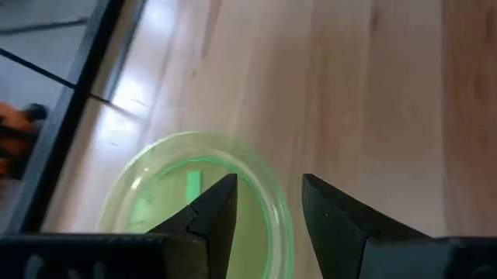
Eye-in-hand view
Operator: Give the along-axis distance from the fingertip plane to the translucent neon green round plate at (178, 167).
Robot: 9.6 cm
Operator: gripper axis vs the translucent neon green round plate at (178, 167): inside 3.5 cm? Yes or no?
Robot: no
